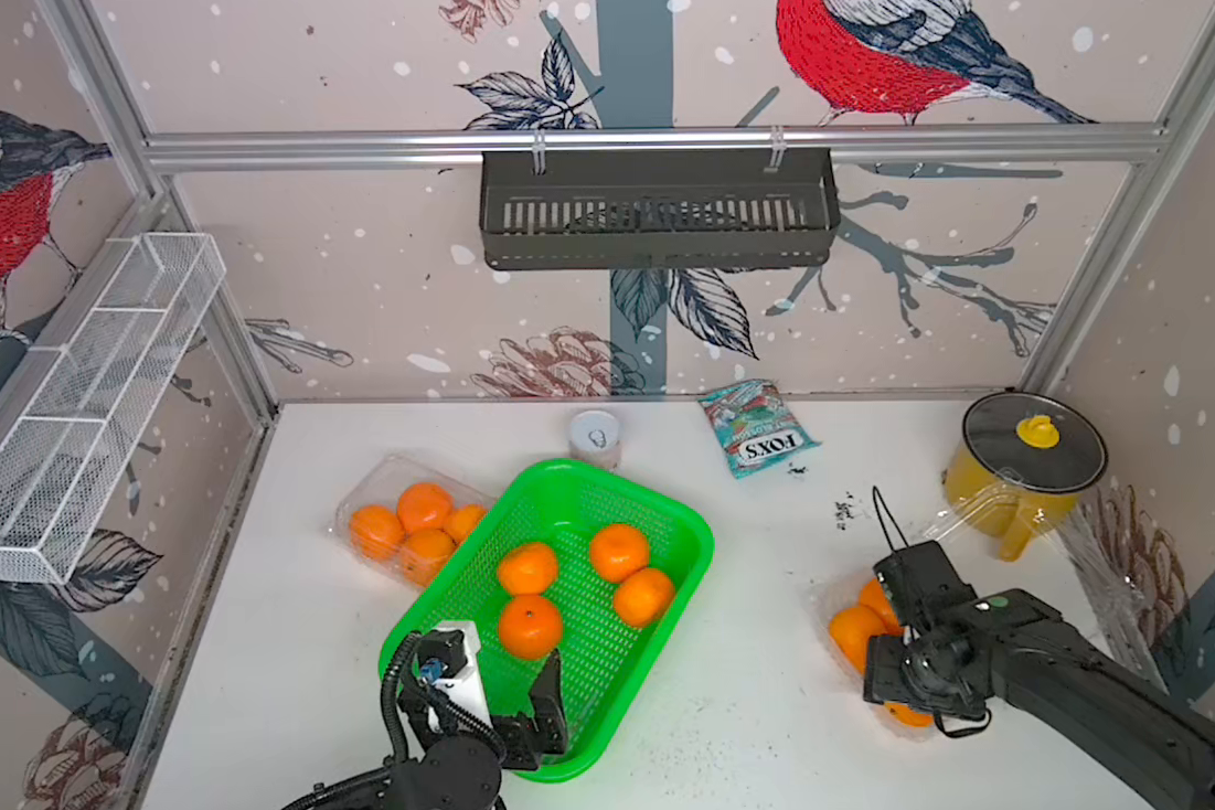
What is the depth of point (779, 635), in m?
0.972
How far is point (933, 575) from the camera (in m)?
0.707
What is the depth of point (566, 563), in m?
1.042
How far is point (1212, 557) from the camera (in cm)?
87.1
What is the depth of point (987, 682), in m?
0.611
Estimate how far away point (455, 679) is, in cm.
61.4
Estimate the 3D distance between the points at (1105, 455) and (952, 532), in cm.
21.7
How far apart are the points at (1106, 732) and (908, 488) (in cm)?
63.0
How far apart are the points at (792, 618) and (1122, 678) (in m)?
0.467
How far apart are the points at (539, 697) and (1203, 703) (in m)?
0.783
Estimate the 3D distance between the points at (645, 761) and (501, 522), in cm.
32.6
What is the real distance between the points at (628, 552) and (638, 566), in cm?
2.2
